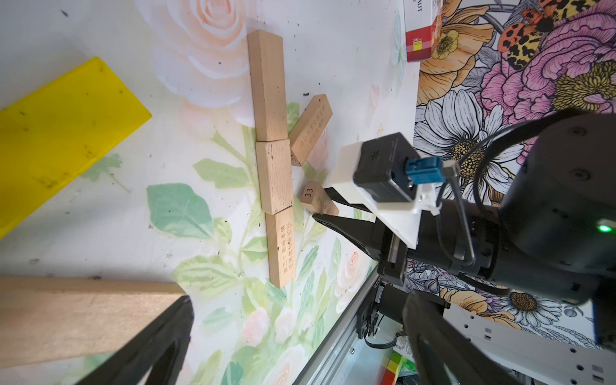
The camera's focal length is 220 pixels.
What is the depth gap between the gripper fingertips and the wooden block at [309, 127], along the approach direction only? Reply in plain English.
15.3 centimetres ahead.
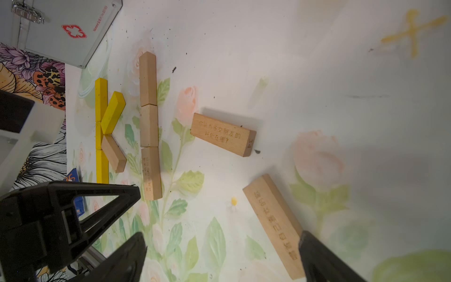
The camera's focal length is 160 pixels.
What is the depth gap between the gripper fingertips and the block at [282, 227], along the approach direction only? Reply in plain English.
2.6 centimetres ahead.
